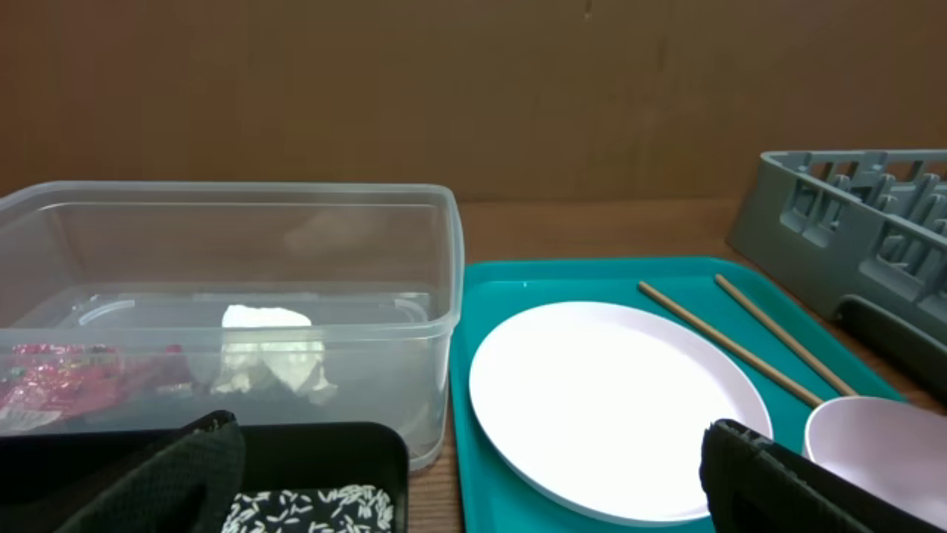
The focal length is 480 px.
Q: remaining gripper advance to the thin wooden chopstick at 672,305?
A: ~28.8 centimetres.
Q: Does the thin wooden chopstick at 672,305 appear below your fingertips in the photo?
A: No.
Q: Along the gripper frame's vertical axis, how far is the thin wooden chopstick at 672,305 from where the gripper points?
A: 14.0 centimetres down.
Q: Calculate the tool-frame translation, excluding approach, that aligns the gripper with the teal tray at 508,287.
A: 3.0 centimetres right, 13.8 centimetres down.
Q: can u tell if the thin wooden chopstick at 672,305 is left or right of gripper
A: Right.
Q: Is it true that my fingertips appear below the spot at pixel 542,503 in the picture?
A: No.
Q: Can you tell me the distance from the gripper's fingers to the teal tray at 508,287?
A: ~34.7 centimetres.
